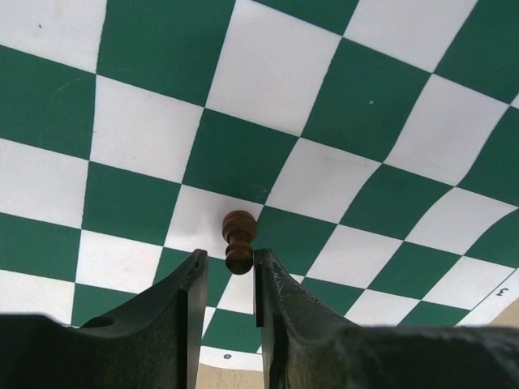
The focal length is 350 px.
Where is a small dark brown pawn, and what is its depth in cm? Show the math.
Pixel: (238, 241)
Endpoints: (235, 274), (240, 210)
Size in the image = sqrt((240 - 235)^2 + (274 - 210)^2) = 64 px
True size ≈ 2.8 cm
Depth = focal length * true size / size in the image = 350 * 2.8 / 64 = 15.3 cm
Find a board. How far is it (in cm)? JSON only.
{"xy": [262, 73], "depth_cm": 12.0}
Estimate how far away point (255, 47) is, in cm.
11.5
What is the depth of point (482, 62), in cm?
12.3
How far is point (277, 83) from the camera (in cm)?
12.3
